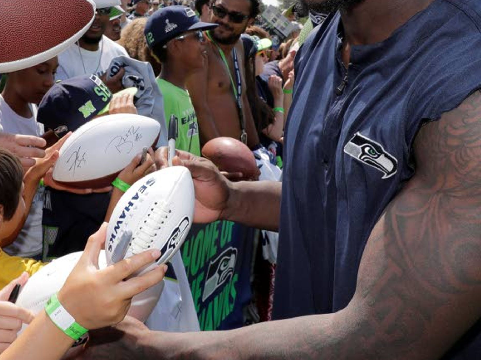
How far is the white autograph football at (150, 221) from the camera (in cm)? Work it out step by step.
Endpoints: (156, 170), (156, 265)
Physical size ≈ 27.7 cm
Size in the image = 265 − 170 = 95 px
Focal length ≈ 630 px
Distance = focal length × physical size / size in the image = 630 × 27.7 / 95 = 183.7 cm
